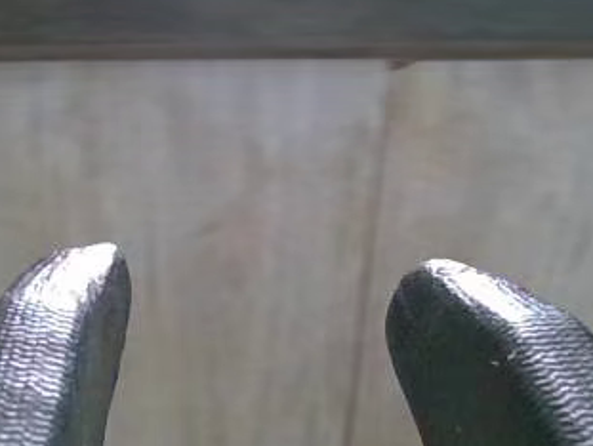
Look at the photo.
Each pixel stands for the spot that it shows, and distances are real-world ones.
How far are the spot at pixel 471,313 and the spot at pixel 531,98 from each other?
approx. 20.3 inches
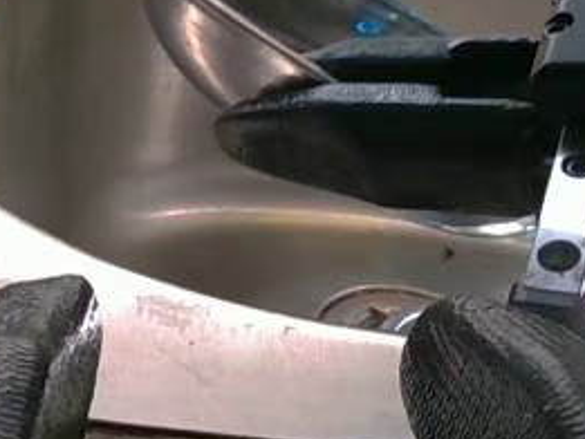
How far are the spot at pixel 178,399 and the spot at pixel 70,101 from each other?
approx. 13.0 inches
